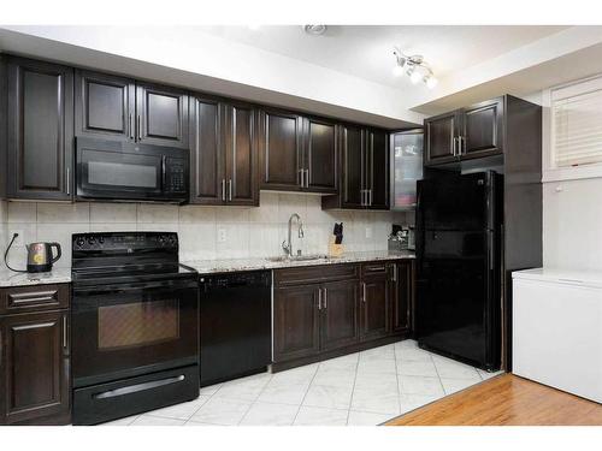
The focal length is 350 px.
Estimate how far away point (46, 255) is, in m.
2.221
